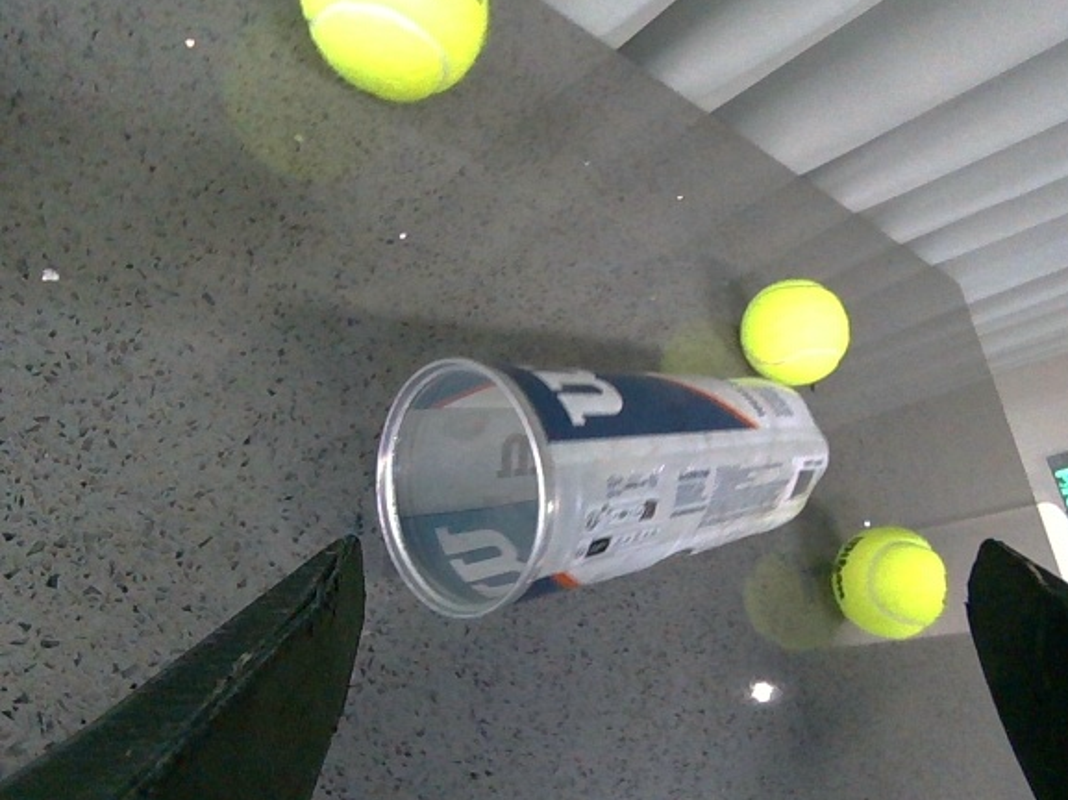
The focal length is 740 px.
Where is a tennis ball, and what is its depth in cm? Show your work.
Location: (397, 25)
Edges: (310, 30), (485, 30)
Apparent size = 485 - 310 = 175 px
True size ~ 6.4 cm
Distance from the camera = focal length * true size / apparent size = 740 * 6.4 / 175 = 27.1 cm
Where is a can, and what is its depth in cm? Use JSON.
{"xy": [552, 482], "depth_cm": 19.8}
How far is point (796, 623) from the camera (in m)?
0.434
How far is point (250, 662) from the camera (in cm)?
7.4
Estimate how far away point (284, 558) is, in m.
0.217
